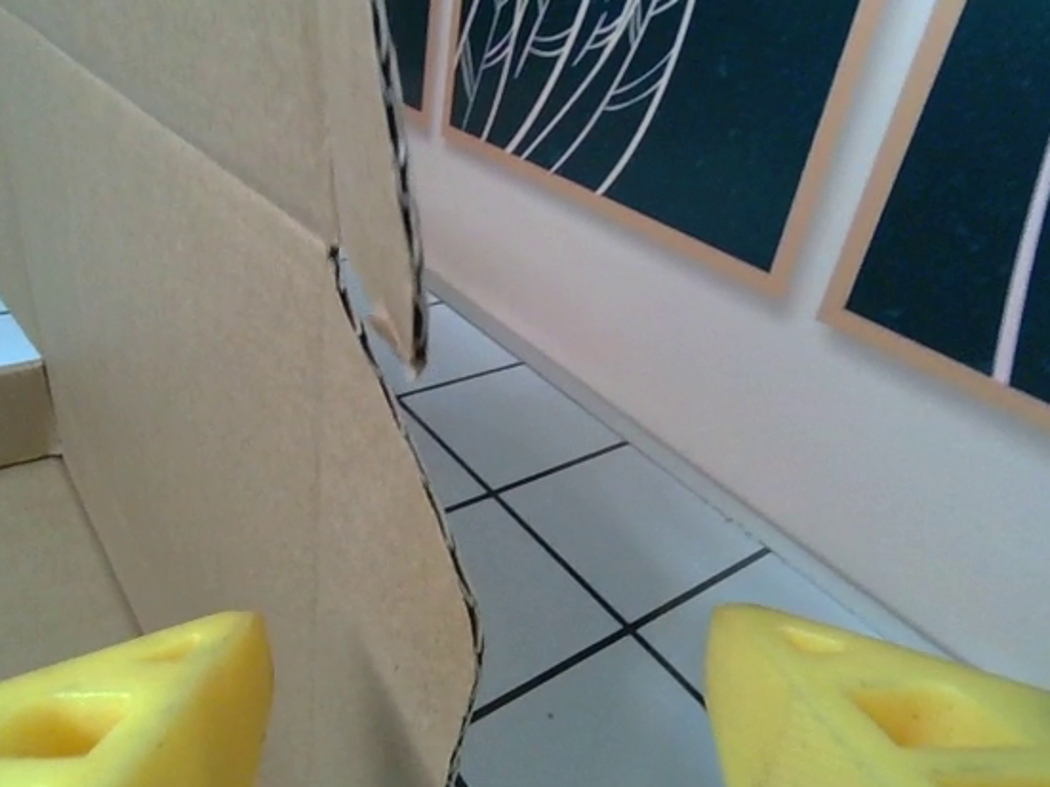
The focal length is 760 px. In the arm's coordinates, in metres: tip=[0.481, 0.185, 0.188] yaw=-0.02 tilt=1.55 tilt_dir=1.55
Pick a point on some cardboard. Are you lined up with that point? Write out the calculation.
Cardboard: pixel (113, 90)
Going straight down, the gripper lands: below the image
Error right in the image ≈ -0.082 m
Error up in the image ≈ 0.094 m
Image right, in the arm's axes = (cos(yaw), sin(yaw)) = (cos(-0.02), sin(-0.02)) = (1.000, -0.020)
Image up, in the arm's axes = (-sin(yaw), cos(yaw)) = (0.020, 1.000)
Move = error right × image right + error up × image up = -0.082 × (1.000, -0.020) + 0.094 × (0.020, 1.000) = (-0.080, 0.096) m
Target = tip + move = (0.481, 0.185) + (-0.080, 0.096) = (0.401, 0.281) m
Distance to move = √((-0.080)² + 0.096²) = 0.125 m
Lined up (within 0.02 m)? 0.125 ≥ 0.02, so no
